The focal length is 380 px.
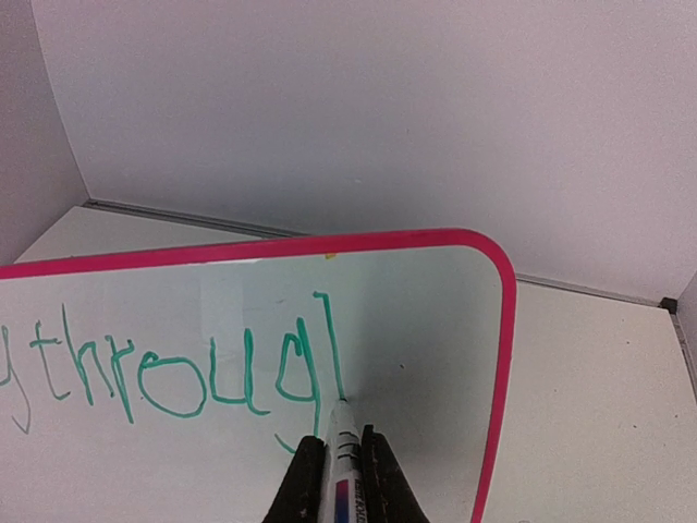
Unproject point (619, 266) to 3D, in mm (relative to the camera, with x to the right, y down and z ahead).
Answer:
(395, 5, 432)

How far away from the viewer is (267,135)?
1.624 ft

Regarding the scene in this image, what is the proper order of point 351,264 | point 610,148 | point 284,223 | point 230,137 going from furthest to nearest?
1. point 284,223
2. point 230,137
3. point 610,148
4. point 351,264

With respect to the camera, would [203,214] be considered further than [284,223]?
Yes

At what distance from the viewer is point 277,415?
135mm

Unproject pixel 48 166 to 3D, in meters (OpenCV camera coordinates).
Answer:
(-0.621, -0.206, 0.614)

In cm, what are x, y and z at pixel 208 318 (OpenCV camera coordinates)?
(-4.7, 2.0, 12.7)

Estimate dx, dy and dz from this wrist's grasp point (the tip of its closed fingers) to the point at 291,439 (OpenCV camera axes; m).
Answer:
(-0.022, 0.019, 0.044)

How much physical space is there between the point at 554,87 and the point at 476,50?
0.094 metres

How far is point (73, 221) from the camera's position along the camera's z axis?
625 mm

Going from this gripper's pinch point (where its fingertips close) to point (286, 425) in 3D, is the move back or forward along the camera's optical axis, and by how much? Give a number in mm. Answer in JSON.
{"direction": "forward", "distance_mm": 43}

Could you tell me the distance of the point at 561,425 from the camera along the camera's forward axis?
1.032 feet

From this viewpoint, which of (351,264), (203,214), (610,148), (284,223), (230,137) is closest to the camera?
(351,264)

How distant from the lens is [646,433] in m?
0.286

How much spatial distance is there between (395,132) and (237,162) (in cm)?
24.8

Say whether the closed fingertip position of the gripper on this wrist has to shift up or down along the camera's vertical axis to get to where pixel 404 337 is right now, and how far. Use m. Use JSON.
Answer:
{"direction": "up", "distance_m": 0.023}

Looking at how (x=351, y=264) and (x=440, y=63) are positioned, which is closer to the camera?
(x=351, y=264)

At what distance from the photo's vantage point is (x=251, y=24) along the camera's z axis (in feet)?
1.279

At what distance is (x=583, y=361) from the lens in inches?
14.51

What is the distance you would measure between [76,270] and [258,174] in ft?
1.461

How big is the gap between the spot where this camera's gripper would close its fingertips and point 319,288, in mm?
57

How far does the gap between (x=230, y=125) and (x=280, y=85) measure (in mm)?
109

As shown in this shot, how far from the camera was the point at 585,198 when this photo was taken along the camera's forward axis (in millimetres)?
396

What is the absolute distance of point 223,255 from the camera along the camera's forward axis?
0.412 feet

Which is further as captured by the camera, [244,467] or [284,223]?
[284,223]

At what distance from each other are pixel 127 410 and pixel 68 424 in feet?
0.129

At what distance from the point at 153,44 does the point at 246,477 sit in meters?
0.562
